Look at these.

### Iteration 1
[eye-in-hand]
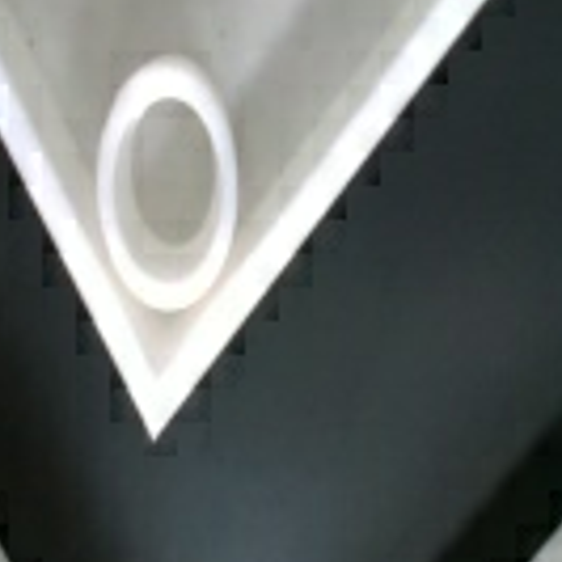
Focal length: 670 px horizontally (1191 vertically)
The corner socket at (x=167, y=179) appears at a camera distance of 15.9 cm.
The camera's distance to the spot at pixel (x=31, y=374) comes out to 17.5 cm.
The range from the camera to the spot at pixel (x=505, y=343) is 18.3 cm.
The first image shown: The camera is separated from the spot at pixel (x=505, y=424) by 18.7 cm.
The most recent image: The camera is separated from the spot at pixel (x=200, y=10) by 16.1 cm.

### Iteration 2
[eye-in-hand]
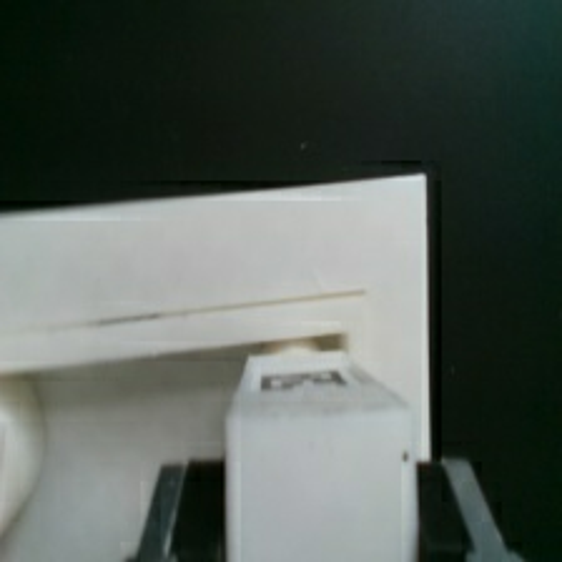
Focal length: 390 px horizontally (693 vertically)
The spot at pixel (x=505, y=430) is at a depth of 16.8 cm.
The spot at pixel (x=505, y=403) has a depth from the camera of 16.7 cm.
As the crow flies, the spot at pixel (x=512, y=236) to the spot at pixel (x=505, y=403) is 3.9 cm.
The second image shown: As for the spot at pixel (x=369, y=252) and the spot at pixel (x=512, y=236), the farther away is the spot at pixel (x=512, y=236).
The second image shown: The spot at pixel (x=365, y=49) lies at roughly 15.6 cm from the camera.
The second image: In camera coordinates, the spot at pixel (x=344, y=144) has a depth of 15.8 cm.
